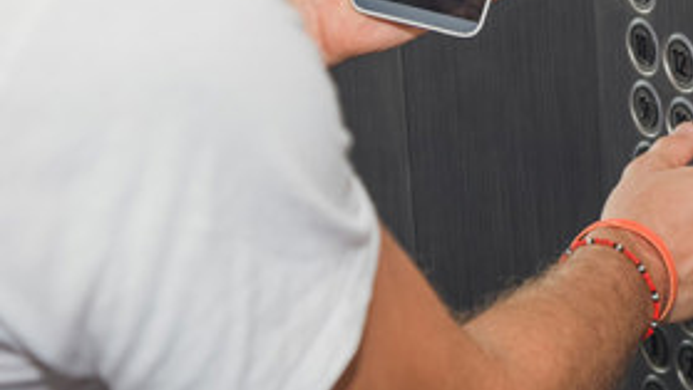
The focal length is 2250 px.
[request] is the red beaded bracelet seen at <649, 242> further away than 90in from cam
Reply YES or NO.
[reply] NO
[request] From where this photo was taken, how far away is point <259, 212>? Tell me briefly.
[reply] 36.6in from the camera.
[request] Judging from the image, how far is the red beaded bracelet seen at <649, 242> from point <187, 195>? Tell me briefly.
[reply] Around 17.1in, point to point.
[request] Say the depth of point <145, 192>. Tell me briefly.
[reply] Close to 35.8in.
